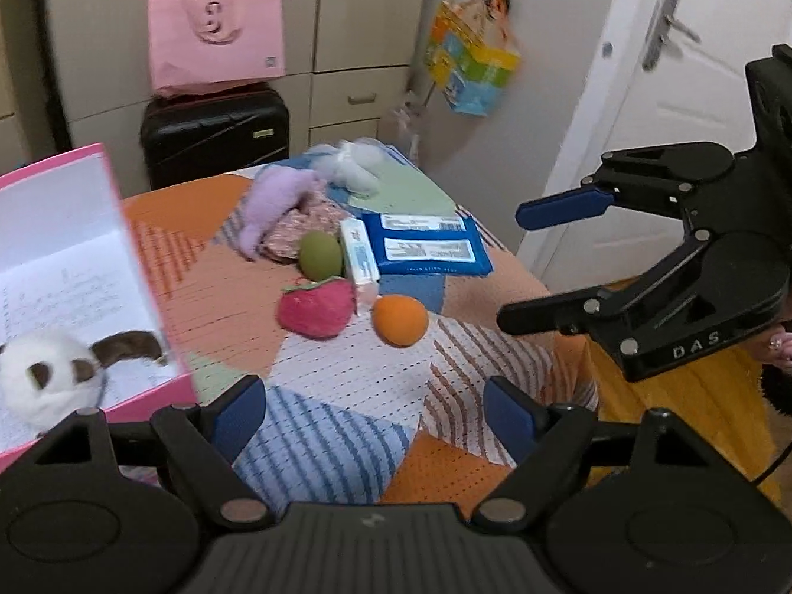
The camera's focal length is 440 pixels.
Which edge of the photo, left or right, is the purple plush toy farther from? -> Right
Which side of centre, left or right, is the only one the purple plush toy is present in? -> Left
